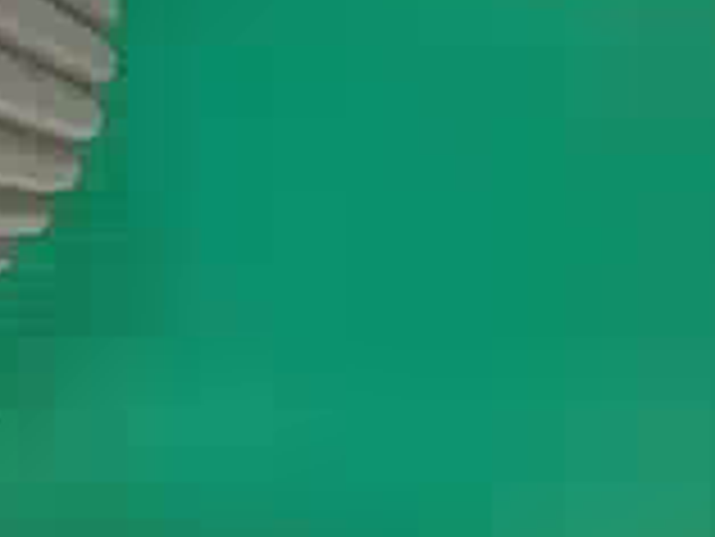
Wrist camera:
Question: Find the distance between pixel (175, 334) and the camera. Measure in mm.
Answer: 286 mm

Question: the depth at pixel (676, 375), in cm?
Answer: 39.6 cm

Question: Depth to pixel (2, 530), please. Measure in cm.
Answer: 26.3 cm

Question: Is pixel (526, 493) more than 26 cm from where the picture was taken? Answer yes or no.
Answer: yes

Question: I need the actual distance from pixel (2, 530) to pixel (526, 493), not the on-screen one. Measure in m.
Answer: 0.184 m

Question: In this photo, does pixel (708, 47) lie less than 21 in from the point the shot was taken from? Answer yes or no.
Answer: yes

